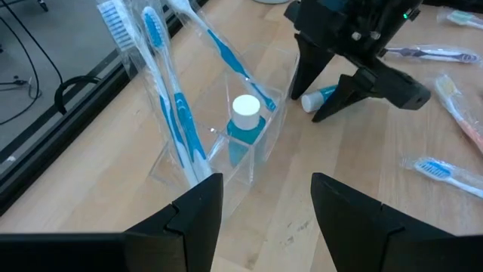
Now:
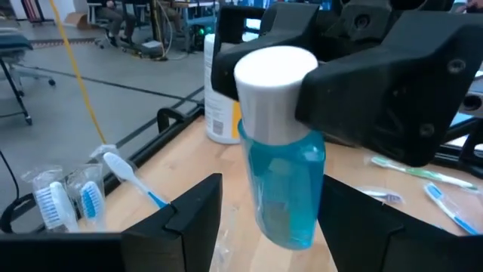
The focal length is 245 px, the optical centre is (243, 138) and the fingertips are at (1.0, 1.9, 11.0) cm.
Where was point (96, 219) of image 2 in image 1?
[164, 48]
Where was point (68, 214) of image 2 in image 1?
[138, 37]
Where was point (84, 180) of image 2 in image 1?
[143, 3]
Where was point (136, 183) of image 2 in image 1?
[195, 18]
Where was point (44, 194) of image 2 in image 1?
[108, 9]
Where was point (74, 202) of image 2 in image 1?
[138, 29]
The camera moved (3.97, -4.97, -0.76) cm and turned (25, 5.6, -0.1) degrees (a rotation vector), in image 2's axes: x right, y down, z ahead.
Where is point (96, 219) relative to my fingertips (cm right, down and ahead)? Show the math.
Same point in image 1: (164, 48)
Lens distortion: small
Corrected for the turn = (164, 48) rotated by (-25, -5.6, 0.1) degrees = (142, 157)
Shift in y = 157 - 219 = -62 px
Pixels from centre = 157 - 138 = 19 px
Depth = (focal length * move down - pixels from centre * move ahead) / shift = (245 * (-4.97) - 19 * (-0.76)) / (-62) = (-1217.65 - (-14.44)) / (-62) = -1203.21 / (-62) = 19.4 cm
Right of the camera ~ -11.8 cm
Down from the camera ~ 6.5 cm
Offset = (right, down, depth) - fingertips = (-11.8, 6.5, 19.4) - (1.0, 1.9, 11.0) = (-12.8, 4.6, 8.4) cm
Would closing now pinch that exact spot? no
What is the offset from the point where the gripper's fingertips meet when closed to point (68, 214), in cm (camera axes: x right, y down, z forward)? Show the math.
Same point in image 1: (138, 37)
Lens distortion: small
Corrected for the turn = (138, 37) rotated by (-25, -5.6, 0.1) degrees = (118, 147)
Shift in y = 147 - 214 = -67 px
Pixels from centre = 147 - 138 = 9 px
Depth = (focal length * move down - pixels from centre * move ahead) / shift = (245 * (-4.97) - 9 * (-0.76)) / (-67) = (-1217.65 - (-6.84)) / (-67) = -1210.81 / (-67) = 18.1 cm
Right of the camera ~ -13.1 cm
Down from the camera ~ 5.7 cm
Offset = (right, down, depth) - fingertips = (-13.1, 5.7, 18.1) - (1.0, 1.9, 11.0) = (-14.1, 3.8, 7.1) cm
Would closing now pinch that exact spot? no
